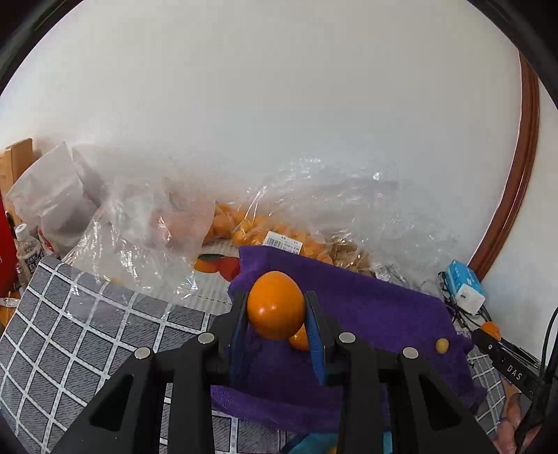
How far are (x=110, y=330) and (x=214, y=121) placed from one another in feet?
1.166

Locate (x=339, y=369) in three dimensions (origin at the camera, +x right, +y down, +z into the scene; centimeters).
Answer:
(2.3, 4.6, 6.5)

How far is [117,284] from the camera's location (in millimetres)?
193

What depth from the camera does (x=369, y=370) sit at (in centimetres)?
5.8

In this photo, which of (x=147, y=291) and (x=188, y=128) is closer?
(x=147, y=291)

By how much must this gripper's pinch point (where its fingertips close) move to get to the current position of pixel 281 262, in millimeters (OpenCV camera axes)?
(9, -9, 154)

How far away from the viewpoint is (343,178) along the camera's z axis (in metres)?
0.303

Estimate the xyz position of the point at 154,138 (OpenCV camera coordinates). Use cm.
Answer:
(-23.8, -20.6, 33.8)

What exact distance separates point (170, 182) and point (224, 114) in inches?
6.09

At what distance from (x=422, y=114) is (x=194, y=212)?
0.465 m

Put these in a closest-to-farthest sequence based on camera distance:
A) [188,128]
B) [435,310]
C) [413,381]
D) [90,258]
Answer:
1. [413,381]
2. [90,258]
3. [435,310]
4. [188,128]

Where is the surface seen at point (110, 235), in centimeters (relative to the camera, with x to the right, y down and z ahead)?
(-20.6, -0.8, 20.9)

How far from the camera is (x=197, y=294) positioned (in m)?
0.238

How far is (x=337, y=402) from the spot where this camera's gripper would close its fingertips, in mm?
137

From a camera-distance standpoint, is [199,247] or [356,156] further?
[356,156]

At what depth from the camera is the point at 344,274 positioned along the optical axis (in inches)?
11.50

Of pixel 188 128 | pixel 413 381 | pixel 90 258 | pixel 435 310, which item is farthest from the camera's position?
pixel 188 128

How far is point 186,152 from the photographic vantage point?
355mm

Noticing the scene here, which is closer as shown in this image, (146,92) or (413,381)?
(413,381)

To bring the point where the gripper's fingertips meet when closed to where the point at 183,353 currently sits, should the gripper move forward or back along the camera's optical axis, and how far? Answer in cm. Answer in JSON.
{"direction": "back", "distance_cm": 6.4}

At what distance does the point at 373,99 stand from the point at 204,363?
43.6 cm

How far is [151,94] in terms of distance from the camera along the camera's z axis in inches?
11.50

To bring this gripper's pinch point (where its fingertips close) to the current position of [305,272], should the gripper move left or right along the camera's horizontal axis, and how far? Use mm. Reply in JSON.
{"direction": "right", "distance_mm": 41}

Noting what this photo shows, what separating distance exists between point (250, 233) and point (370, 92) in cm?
33.5

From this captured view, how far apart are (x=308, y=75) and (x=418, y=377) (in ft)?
1.344

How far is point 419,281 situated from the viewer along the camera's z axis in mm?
368

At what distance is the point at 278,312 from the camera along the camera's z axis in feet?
0.324
